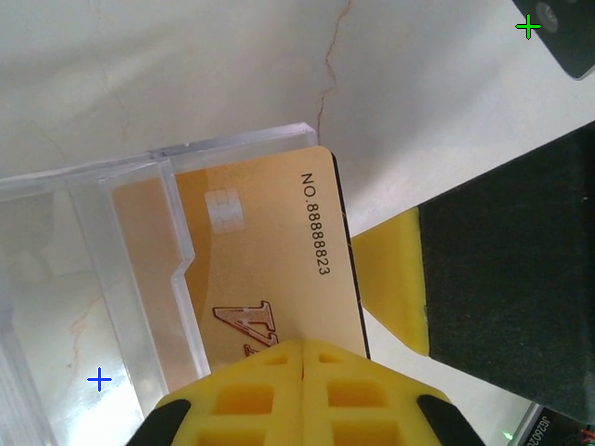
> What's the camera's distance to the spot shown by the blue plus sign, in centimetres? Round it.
About 12 centimeters from the camera.
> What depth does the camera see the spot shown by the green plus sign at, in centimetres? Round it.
About 24 centimeters.
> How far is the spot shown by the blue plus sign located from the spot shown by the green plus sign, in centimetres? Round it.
Approximately 31 centimeters.
